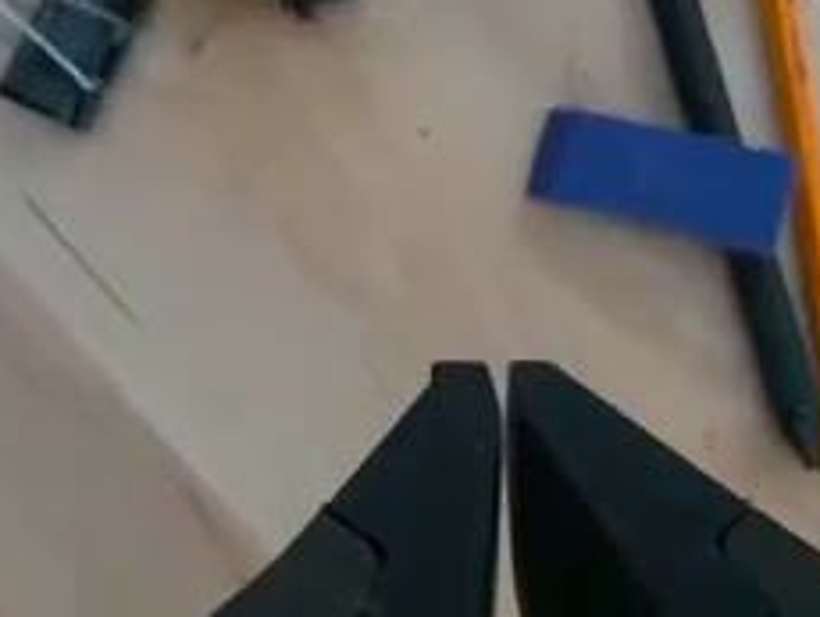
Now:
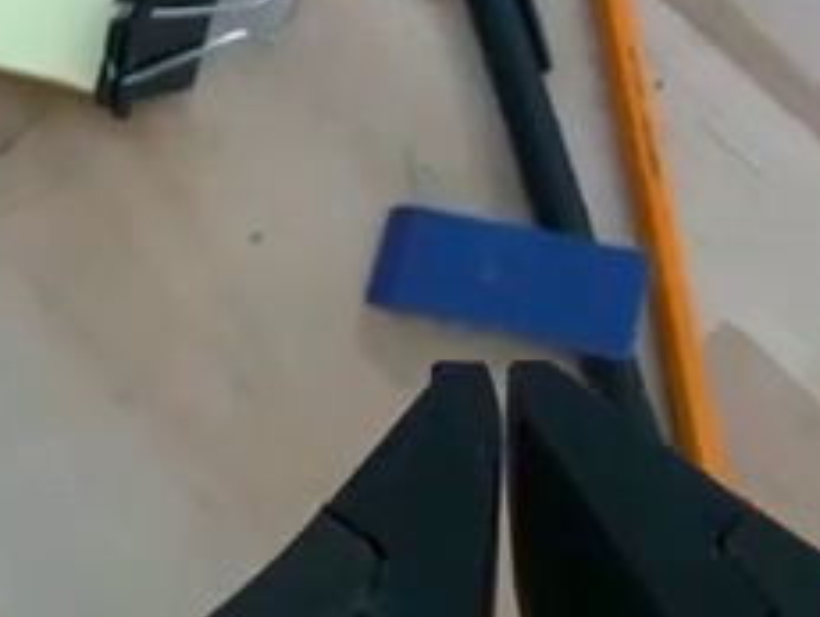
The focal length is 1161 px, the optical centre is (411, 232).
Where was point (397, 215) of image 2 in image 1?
[556, 117]
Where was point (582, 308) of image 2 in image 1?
[729, 206]
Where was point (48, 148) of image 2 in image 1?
[237, 45]
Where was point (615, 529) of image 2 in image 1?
on the gripper
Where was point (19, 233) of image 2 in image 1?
[211, 125]
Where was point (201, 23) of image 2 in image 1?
out of view
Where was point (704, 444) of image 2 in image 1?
out of view
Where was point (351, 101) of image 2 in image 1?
[514, 9]
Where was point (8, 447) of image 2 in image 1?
[203, 317]
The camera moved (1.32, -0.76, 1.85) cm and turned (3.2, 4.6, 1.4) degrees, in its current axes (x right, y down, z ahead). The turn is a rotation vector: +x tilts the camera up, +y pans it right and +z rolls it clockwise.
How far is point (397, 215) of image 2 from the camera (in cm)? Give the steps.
Match in image 1: (556, 117)
Lens distortion: small
With the camera's turn undone = (556, 117) rotated by (-3.2, -4.6, -1.4) degrees = (460, 180)
Parallax in x = 460 - 397 = 63 px
Pixels from centre = 460 - 411 = 49 px
Depth = (focal length * move right - pixels from centre * move ahead) / parallax = (1161 * 1.32 - 49 * 1.85) / 63 = (1532.52 - 90.65) / 63 = 1441.87 / 63 = 22.9 cm
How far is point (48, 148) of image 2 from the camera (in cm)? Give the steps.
Match in image 1: (237, 45)
Lens distortion: small
With the camera's turn undone = (237, 45) rotated by (-3.2, -4.6, -1.4) degrees = (138, 114)
Parallax in x = 138 - 48 = 90 px
Pixels from centre = 138 - 411 = -273 px
Depth = (focal length * move right - pixels from centre * move ahead) / parallax = (1161 * 1.32 - (-273) * 1.85) / 90 = (1532.52 - (-505.05)) / 90 = 2037.57 / 90 = 22.6 cm
